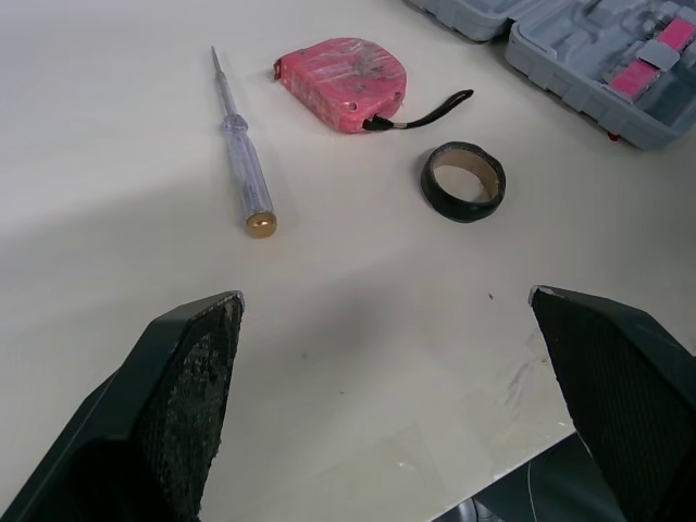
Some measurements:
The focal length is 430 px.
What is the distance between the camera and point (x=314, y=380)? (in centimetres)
15.5 centimeters
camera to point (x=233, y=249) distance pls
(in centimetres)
17.3 centimeters
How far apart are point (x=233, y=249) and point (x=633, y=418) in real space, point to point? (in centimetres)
14.4 centimeters
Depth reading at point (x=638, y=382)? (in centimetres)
6.6 centimeters
